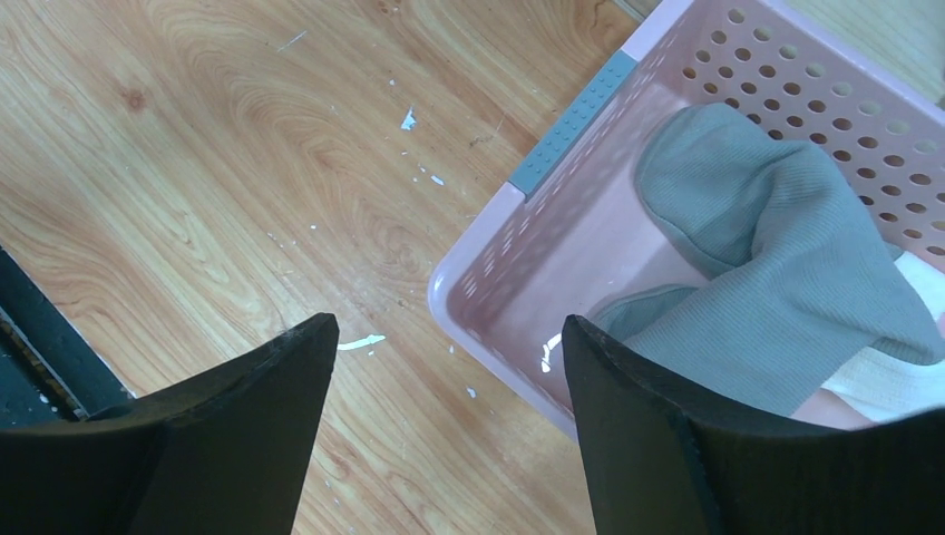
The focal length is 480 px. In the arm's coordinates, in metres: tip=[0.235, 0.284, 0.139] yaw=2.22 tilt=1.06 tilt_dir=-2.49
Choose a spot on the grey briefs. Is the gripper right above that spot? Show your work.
Grey briefs: at (769, 268)
Going straight down, the gripper lands at: (453, 334)
Gap right in the picture: about 0.126 m
Gap up in the picture: about 0.026 m
Picture right, in the arm's axes = (cos(yaw), sin(yaw)) = (cos(2.22), sin(2.22)) = (-0.605, 0.797)
Picture up, in the arm's axes = (-sin(yaw), cos(yaw)) = (-0.797, -0.605)
Move = gap right * picture right + gap up * picture up = 0.126 * (-0.605, 0.797) + 0.026 * (-0.797, -0.605) = (-0.097, 0.085) m
New position = tip + move = (0.235, 0.284) + (-0.097, 0.085) = (0.138, 0.369) m
Distance to move = sqrt((-0.097)^2 + 0.085^2) = 0.129 m
Lined up (within 0.02 m)? 0.129 >= 0.02, so no
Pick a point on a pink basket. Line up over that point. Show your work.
Pink basket: at (574, 140)
Going straight down, the gripper lands at: (453, 334)
Gap right in the picture: about 0.051 m
Gap up in the picture: about 0.082 m
Picture right, in the arm's axes = (cos(yaw), sin(yaw)) = (cos(2.22), sin(2.22)) = (-0.605, 0.797)
Picture up, in the arm's axes = (-sin(yaw), cos(yaw)) = (-0.797, -0.605)
Move = gap right * picture right + gap up * picture up = 0.051 * (-0.605, 0.797) + 0.082 * (-0.797, -0.605) = (-0.096, -0.009) m
New position = tip + move = (0.235, 0.284) + (-0.096, -0.009) = (0.139, 0.275) m
Distance to move = sqrt((-0.096)^2 + (-0.009)^2) = 0.096 m
Already lined up (within 0.02 m)? 0.096 >= 0.02, so no
